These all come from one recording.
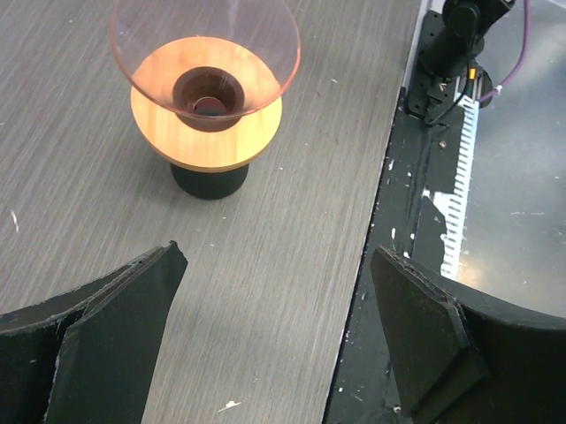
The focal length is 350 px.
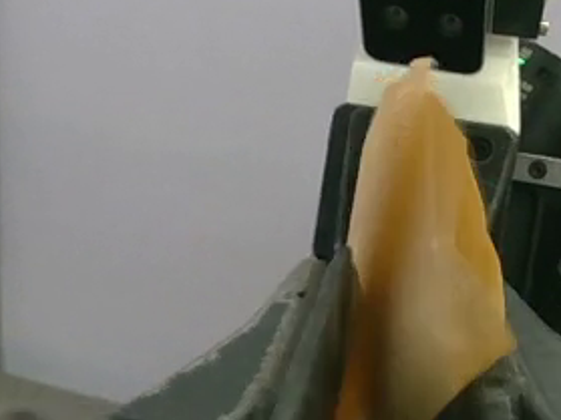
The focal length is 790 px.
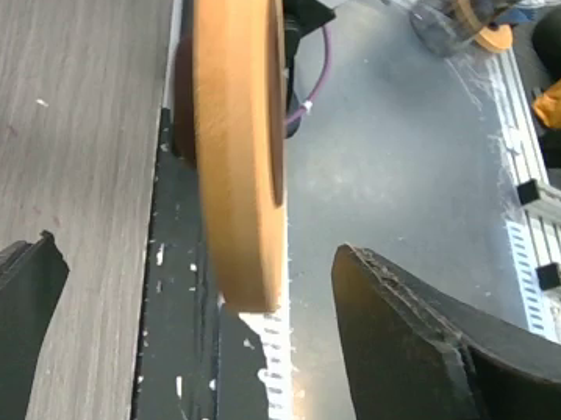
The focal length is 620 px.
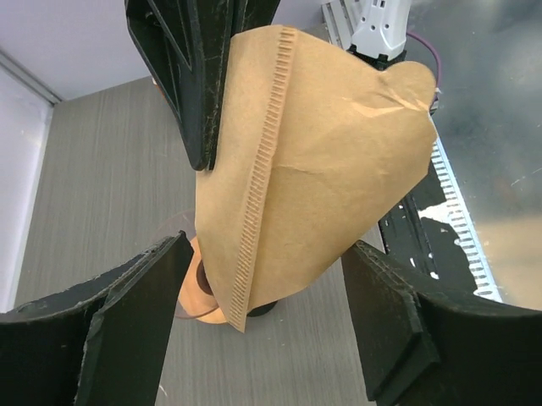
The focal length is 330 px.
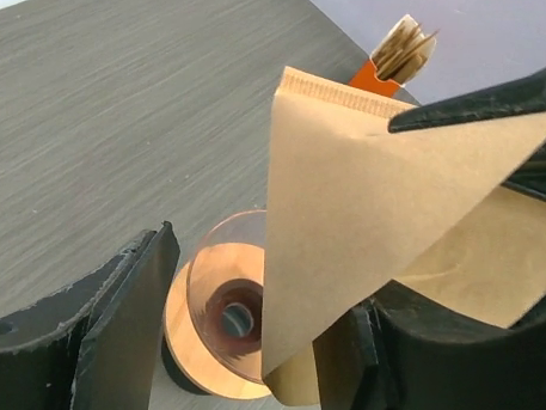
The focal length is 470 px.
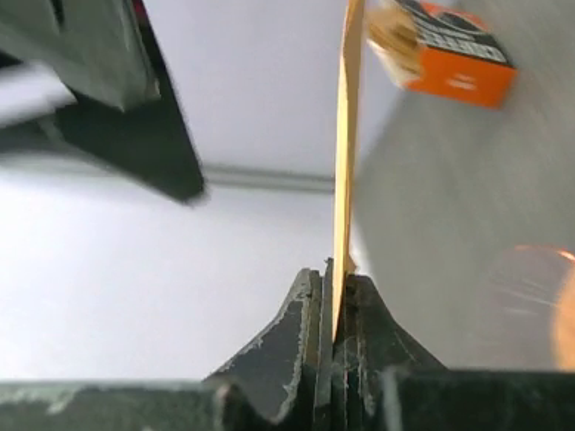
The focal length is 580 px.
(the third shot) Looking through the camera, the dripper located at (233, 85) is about 11.4 cm away.
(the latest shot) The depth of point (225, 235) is 94.9 cm.
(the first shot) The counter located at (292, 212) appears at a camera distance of 42.2 cm.
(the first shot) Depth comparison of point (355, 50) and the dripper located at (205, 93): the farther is point (355, 50).
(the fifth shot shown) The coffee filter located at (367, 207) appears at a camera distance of 9.9 cm.
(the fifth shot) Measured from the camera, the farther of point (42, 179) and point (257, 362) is point (42, 179).
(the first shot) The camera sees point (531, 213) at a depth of 49.7 cm.
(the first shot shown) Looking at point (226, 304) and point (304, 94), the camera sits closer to point (226, 304).
